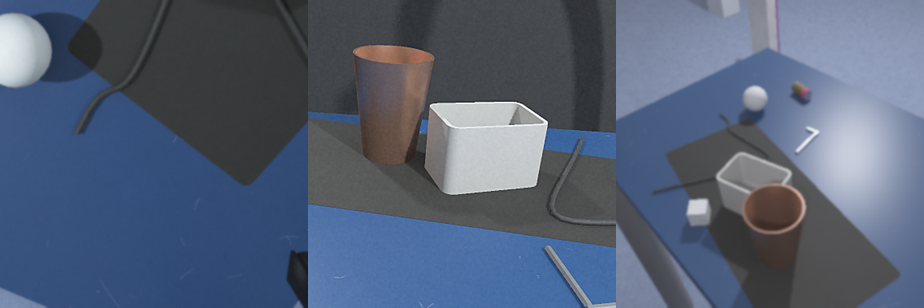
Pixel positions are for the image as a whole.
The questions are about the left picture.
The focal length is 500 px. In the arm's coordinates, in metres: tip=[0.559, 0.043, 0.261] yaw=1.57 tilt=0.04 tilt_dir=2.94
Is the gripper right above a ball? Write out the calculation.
Ball: pixel (14, 50)
Spot straight below the gripper: (98, 69)
Error right in the image: about -0.061 m
Error up in the image: about 0.021 m
Image right, in the arm's axes = (cos(yaw), sin(yaw)) = (cos(1.57), sin(1.57)) = (0.001, 1.000)
Image up, in the arm's axes = (-sin(yaw), cos(yaw)) = (-1.000, 0.001)
Move = error right * image right + error up * image up = -0.061 * (0.001, 1.000) + 0.021 * (-1.000, 0.001) = (-0.021, -0.061) m
Target = tip + move = (0.559, 0.043) + (-0.021, -0.061) = (0.538, -0.018) m
Length of the move = sqrt((-0.021)^2 + (-0.061)^2) = 0.065 m
Lined up (within 0.02 m)? 0.065 >= 0.02, so no
